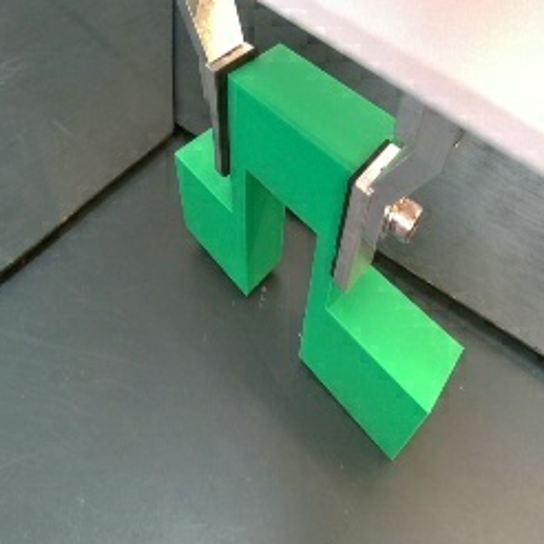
Query: The pale wall seen at (480, 56) closer than 5 inches to the lens? Yes or no?
Result: yes
Query: The surface at (445, 129) closer than 2 inches to the lens? Yes or no?
Result: no
Query: The surface at (71, 186) closer than 19 inches to the lens? Yes or no?
Result: yes
